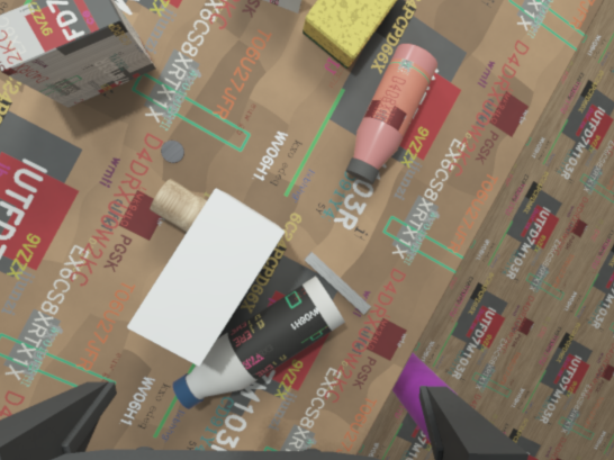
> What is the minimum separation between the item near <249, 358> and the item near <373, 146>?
Around 0.105 m
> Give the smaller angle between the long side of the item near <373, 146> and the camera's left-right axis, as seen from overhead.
Around 64°
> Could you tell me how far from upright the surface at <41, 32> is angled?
Around 90°
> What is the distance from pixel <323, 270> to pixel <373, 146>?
Around 0.131 m
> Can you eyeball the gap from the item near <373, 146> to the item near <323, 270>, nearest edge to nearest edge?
Around 0.086 m
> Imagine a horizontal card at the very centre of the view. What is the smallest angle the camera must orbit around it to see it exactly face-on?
Around 6°
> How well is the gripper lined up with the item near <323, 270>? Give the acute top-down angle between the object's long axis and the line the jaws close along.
Around 42°
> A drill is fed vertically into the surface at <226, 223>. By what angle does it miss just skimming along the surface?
Around 90°
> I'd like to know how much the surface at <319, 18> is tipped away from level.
Around 1°
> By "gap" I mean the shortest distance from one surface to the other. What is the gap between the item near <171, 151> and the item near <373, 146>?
Around 0.153 m
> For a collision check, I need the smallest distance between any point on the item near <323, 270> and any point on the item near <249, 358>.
Around 0.006 m
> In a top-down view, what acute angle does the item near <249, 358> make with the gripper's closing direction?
Around 33°
